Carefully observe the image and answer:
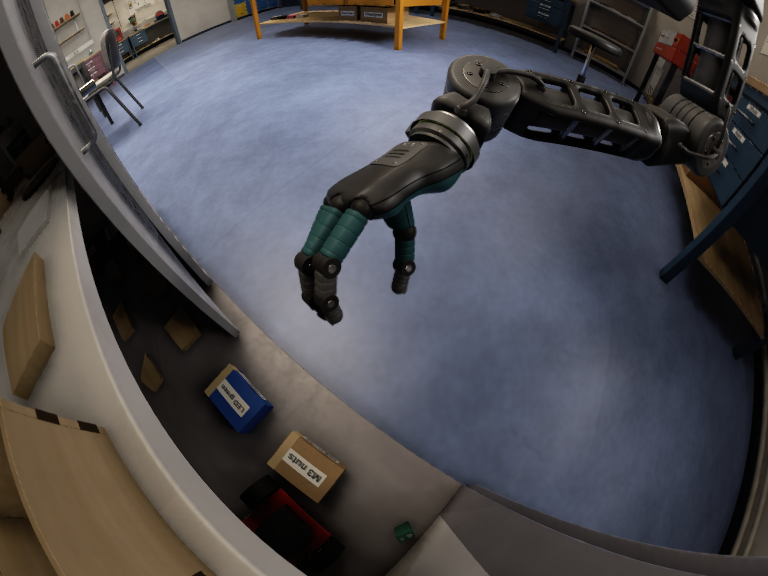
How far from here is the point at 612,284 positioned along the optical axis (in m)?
0.73

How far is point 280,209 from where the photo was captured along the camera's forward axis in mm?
839

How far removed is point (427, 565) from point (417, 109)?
4.907ft

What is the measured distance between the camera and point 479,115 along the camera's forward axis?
0.663 ft

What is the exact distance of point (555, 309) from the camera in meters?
0.69

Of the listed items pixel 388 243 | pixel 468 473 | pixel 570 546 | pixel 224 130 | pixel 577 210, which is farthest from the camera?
pixel 224 130

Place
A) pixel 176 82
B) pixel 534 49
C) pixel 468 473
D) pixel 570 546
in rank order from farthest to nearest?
1. pixel 534 49
2. pixel 176 82
3. pixel 468 473
4. pixel 570 546

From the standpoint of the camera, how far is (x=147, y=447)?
2.62 inches

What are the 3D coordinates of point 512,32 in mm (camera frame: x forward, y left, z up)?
(2733, -1854, 3687)

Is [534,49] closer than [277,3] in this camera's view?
Yes

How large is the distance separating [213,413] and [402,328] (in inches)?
17.45

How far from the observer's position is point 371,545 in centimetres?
33.8

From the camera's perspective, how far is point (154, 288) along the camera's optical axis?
1.780ft

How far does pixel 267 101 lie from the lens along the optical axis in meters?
1.25

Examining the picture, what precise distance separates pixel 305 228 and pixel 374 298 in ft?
0.99

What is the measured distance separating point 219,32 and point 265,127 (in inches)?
202.16

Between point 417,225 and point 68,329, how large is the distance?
31.27 inches

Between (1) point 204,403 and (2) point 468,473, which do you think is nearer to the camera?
(1) point 204,403

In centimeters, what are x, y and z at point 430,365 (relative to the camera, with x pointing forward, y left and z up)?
(61.9, -10.3, -17.1)

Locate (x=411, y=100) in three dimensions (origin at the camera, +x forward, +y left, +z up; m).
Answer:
(1.209, -0.134, 0.916)

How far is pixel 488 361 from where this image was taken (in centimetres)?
62.2

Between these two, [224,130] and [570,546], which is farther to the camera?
[224,130]

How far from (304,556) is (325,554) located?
50 mm
